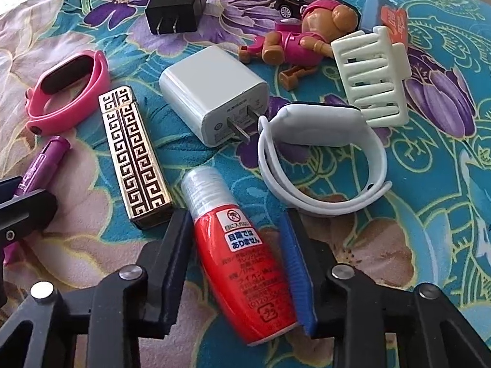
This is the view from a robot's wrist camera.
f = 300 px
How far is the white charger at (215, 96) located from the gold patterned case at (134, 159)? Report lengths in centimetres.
4.7
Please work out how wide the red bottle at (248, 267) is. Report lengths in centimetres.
2.3
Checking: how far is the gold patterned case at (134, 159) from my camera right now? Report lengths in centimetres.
12.9
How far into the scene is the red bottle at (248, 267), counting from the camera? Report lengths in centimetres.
9.2
